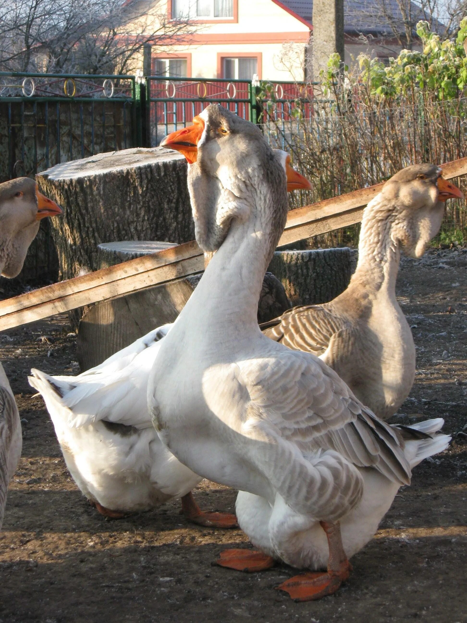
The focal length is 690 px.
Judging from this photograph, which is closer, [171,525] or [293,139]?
[171,525]

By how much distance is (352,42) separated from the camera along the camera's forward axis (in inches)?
1265

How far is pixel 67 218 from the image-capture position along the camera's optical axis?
19.7 ft

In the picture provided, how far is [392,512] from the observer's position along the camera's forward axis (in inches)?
136

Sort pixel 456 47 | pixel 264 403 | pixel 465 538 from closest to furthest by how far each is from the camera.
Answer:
pixel 264 403, pixel 465 538, pixel 456 47

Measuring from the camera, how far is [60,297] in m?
4.41

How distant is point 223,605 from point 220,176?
5.38 feet

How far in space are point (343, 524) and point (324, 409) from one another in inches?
20.0

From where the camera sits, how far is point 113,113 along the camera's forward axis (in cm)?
962

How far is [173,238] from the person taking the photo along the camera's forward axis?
6.15 m

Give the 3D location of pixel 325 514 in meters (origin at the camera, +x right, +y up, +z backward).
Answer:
(0.34, -0.75, -2.56)

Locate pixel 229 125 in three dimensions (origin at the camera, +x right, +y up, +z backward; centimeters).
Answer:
(-2, 68, -253)

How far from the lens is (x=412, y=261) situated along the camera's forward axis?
9.91 metres

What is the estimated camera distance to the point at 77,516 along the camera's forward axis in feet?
11.4

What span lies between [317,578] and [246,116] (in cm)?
1174

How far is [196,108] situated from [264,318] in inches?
456

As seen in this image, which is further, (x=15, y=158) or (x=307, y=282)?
(x=15, y=158)

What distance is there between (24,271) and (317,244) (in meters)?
4.15

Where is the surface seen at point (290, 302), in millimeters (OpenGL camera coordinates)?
(527, 85, -6383)

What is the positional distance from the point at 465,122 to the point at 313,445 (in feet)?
29.2

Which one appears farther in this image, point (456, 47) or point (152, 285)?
point (456, 47)

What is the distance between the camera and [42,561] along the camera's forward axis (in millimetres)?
3014

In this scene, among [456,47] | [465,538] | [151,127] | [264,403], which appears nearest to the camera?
[264,403]
